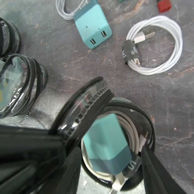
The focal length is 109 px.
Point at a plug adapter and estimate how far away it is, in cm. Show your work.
Pixel: (93, 28)
Edge pixels: (78, 30), (106, 18)
Apparent size = sqrt((106 - 78)**2 + (30 - 18)**2) = 30 px
Actual size ~ 4.1 cm
Distance from the camera = focal length * actual size / apparent size = 109 * 4.1 / 30 = 14.9 cm
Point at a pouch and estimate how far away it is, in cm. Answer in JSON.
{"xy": [79, 107], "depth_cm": 6.5}
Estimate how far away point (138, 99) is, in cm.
13.8
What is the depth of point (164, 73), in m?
0.132
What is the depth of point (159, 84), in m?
0.132
